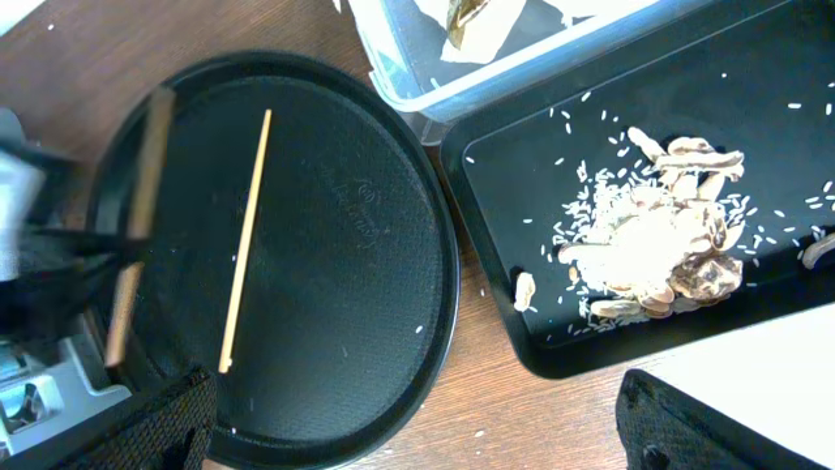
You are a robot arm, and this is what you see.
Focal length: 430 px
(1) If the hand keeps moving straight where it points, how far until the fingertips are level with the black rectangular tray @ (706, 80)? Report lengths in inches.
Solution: 9.1
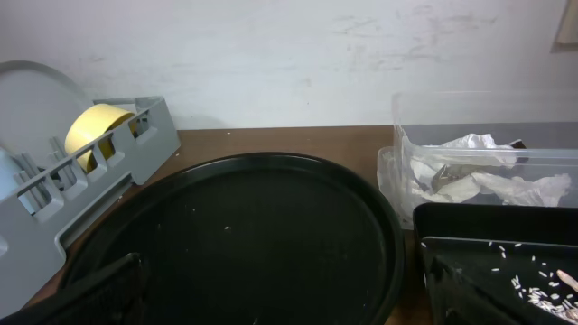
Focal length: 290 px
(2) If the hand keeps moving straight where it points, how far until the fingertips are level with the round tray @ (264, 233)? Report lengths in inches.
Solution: 8.3
